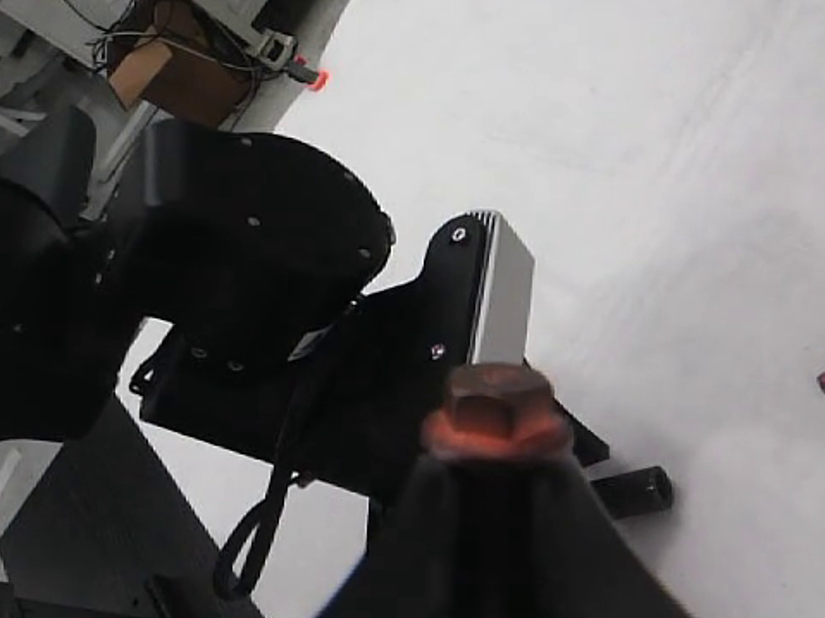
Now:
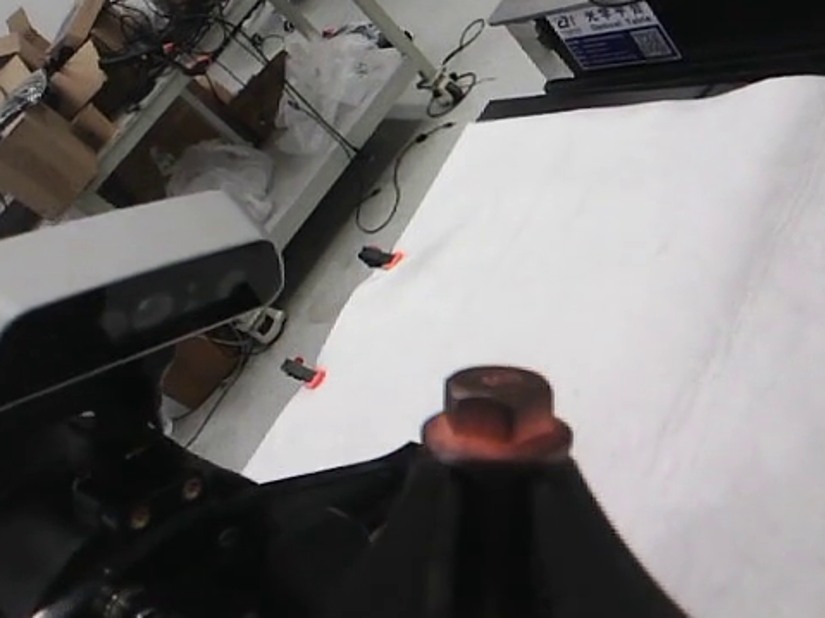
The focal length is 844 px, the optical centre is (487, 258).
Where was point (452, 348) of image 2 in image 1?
[460, 44]
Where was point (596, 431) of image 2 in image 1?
[609, 130]
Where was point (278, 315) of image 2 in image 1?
[288, 41]
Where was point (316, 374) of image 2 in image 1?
[318, 76]
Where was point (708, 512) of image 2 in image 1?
[724, 206]
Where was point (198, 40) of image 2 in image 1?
out of view
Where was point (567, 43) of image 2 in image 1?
out of view
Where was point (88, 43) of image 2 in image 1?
out of view
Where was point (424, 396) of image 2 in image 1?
[433, 98]
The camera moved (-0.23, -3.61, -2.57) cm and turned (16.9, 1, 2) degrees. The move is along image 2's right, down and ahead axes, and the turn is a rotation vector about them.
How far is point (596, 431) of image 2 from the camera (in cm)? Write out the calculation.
Match in image 1: (609, 130)
Lens distortion: small
Corrected for the turn = (609, 130) rotated by (-16.9, -1, -2) degrees = (594, 377)
Shift in y = 377 - 431 = -54 px
Pixels from centre = 377 - 258 = 119 px
Depth = (focal length * move down - pixels from centre * move ahead) / shift = (844 * (-3.61) - 119 * (-2.57)) / (-54) = (-3046.84 - (-305.83)) / (-54) = -2741.01 / (-54) = 50.8 cm
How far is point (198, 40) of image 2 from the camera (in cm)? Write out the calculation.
Match in image 1: out of view, so can't triangulate
Depth ≈ 239.2 cm
